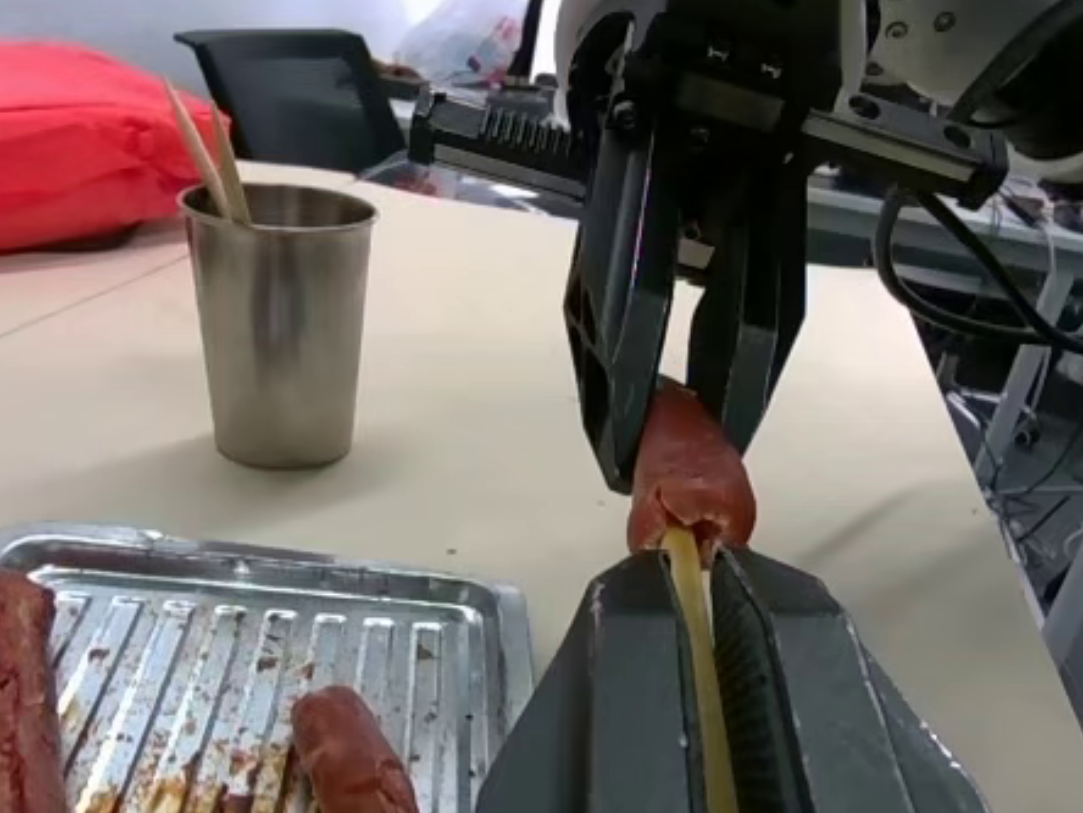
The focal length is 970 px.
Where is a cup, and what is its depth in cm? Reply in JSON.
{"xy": [279, 281], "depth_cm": 31.9}
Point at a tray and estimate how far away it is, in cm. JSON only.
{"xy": [189, 643], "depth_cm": 24.4}
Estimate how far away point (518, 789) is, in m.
0.066
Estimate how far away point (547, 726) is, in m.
0.070
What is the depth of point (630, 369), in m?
0.148
